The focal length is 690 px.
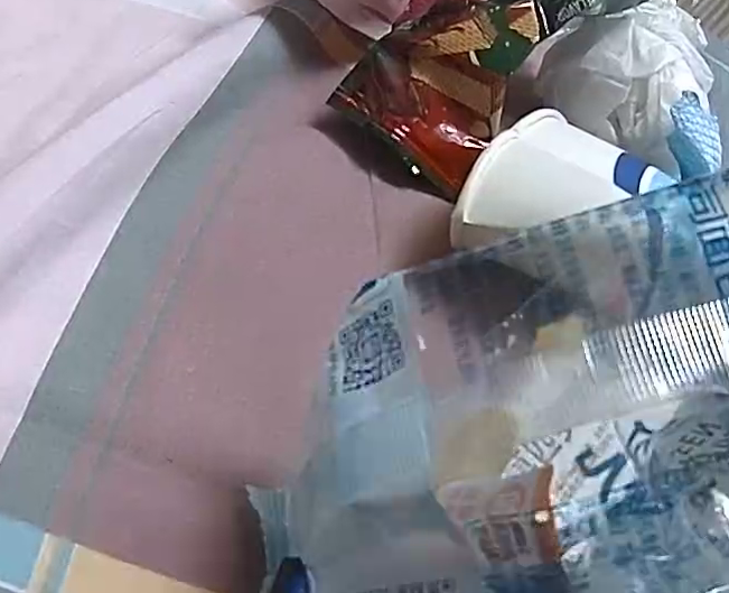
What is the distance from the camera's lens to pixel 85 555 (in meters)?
0.129

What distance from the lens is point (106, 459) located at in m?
0.143

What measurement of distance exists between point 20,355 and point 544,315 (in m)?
0.119

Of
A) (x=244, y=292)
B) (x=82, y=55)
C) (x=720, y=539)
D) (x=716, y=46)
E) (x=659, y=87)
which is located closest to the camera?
(x=720, y=539)

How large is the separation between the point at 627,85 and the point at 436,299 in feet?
0.588

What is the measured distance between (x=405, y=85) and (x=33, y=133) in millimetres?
118

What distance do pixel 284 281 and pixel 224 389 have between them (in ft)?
0.121

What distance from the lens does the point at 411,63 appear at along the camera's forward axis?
221mm

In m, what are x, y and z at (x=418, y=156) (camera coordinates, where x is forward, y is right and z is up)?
(0.222, 0.017, 0.046)

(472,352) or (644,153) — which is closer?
(472,352)

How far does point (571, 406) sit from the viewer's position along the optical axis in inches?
3.43

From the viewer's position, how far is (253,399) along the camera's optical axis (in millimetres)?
163

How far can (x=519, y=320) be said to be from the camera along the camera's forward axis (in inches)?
3.84

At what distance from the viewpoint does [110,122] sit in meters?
0.192

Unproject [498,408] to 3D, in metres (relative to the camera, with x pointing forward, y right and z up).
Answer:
(0.092, 0.018, -0.015)

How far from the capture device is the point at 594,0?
21.9cm

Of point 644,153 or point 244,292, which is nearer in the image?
point 244,292

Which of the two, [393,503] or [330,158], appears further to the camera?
[330,158]

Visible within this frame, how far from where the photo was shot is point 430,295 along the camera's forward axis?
0.108 metres

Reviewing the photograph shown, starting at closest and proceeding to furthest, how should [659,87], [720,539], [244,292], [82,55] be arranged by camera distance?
[720,539] < [244,292] < [82,55] < [659,87]

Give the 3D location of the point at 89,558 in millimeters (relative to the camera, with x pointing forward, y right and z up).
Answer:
(129, -59, -53)

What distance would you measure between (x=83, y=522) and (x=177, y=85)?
13.5 centimetres

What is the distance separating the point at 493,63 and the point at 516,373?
0.154 meters
